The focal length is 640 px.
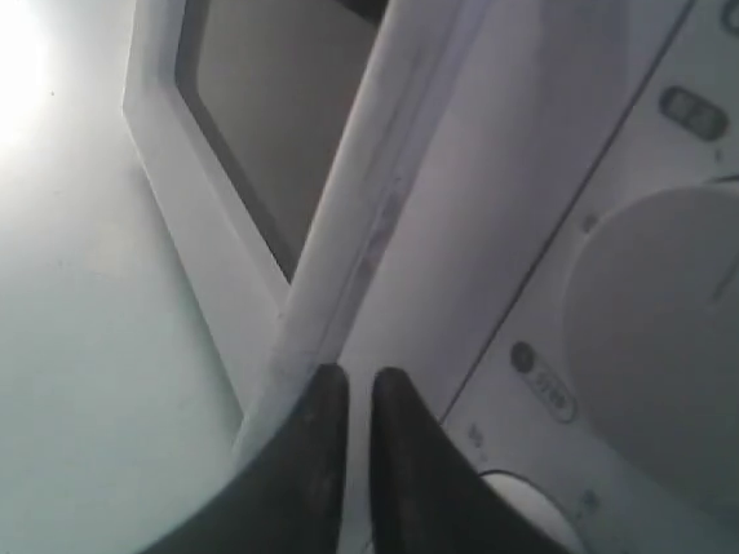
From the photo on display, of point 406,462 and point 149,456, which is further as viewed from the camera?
point 149,456

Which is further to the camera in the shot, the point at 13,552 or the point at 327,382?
the point at 13,552

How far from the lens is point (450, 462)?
87mm

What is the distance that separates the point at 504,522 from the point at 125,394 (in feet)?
0.771

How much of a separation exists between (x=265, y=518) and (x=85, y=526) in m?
0.189

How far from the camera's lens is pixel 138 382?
282mm

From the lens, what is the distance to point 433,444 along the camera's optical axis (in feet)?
0.301

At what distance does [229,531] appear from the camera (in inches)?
2.72

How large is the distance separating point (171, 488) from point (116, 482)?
0.066 feet

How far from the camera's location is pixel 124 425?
0.264 m

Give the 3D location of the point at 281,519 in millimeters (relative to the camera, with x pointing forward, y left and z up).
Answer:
(74, 10, -27)

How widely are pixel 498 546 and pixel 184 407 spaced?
0.757 ft

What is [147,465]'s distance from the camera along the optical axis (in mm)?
252

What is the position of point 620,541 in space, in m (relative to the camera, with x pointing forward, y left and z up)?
(0.107, -0.041, -0.043)

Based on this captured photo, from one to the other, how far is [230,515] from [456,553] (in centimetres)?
2.5

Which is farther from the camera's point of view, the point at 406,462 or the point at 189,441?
the point at 189,441

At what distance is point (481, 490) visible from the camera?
80mm

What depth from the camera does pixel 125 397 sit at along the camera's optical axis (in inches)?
10.79

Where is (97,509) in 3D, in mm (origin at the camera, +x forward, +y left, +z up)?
(234, 98, -83)

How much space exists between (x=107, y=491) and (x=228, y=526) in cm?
19.5

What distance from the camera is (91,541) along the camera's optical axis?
0.737 feet
